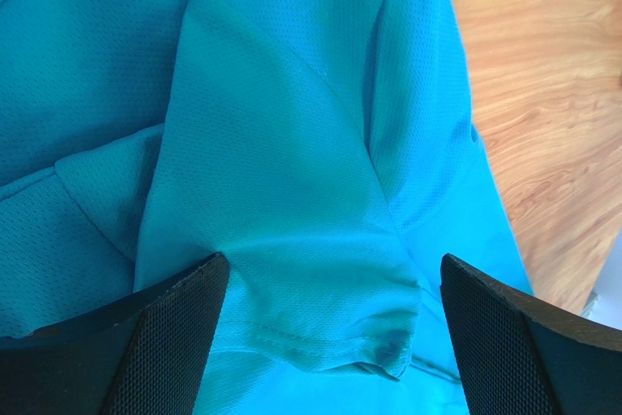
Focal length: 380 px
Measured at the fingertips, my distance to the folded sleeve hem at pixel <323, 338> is 5 cm.
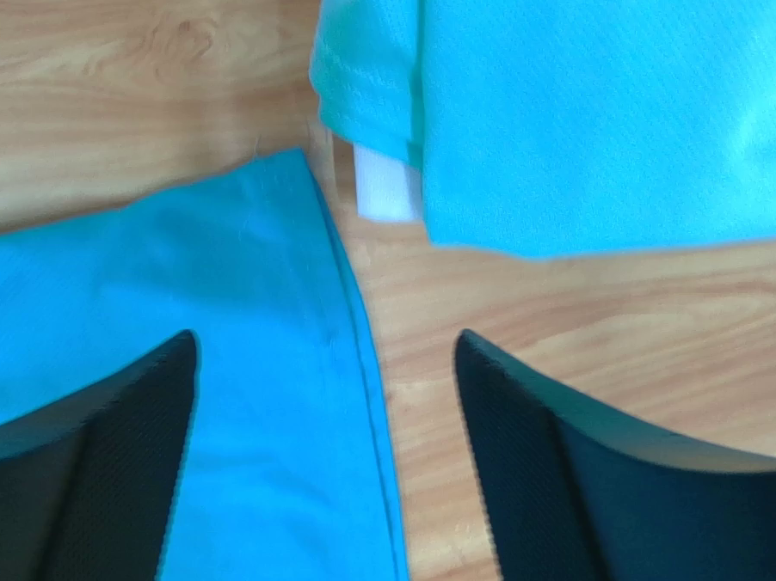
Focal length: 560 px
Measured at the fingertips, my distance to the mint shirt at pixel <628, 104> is 11 cm.
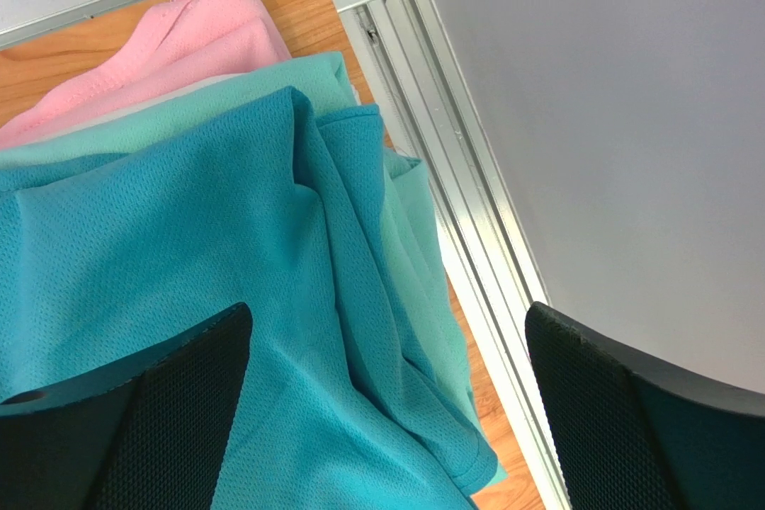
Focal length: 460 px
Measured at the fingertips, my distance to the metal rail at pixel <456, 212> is 16 cm.
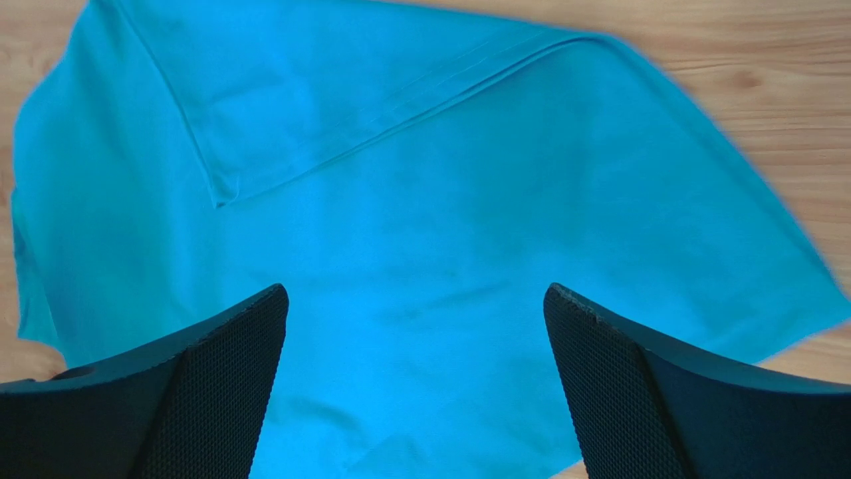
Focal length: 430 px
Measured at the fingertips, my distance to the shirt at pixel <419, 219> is 12 cm.
